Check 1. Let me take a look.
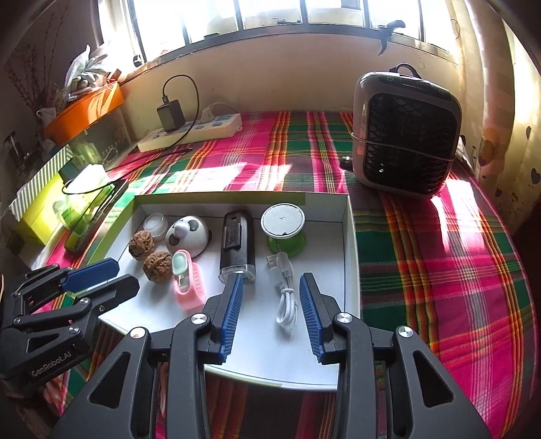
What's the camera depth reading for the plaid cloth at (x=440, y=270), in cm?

14.0 cm

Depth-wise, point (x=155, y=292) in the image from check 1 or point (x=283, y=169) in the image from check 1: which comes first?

Point (x=155, y=292) in the image from check 1

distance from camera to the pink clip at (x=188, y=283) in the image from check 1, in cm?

14.4 cm

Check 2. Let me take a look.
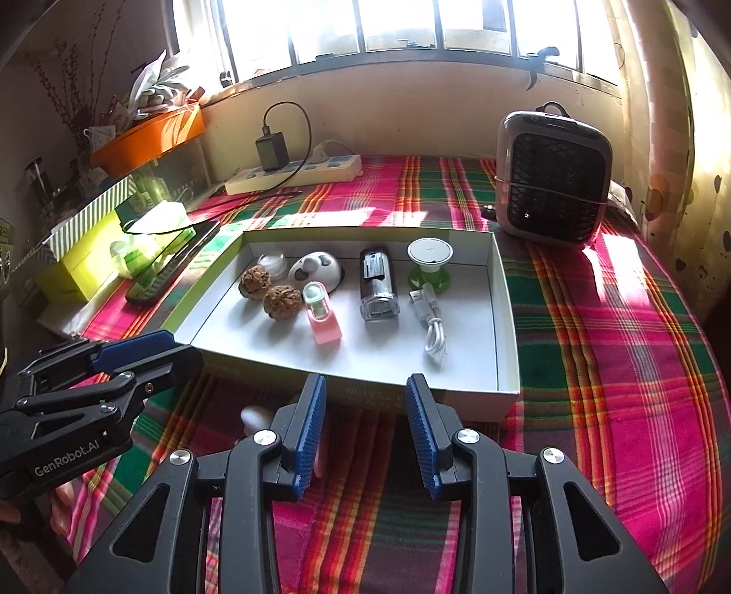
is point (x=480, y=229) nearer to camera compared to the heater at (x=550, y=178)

No

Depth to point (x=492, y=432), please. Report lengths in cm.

14.0 cm

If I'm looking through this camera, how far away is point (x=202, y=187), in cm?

55.6 cm

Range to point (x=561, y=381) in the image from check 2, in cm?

15.3 cm

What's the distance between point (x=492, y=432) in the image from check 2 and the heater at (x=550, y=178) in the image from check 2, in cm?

21.9 cm

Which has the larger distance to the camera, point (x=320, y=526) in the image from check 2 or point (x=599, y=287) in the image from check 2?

Point (x=599, y=287) in the image from check 2

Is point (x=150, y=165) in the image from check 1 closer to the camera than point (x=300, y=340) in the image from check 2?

No

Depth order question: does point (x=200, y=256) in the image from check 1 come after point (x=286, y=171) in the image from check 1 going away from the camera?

No

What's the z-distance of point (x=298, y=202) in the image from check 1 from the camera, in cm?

18.1 cm

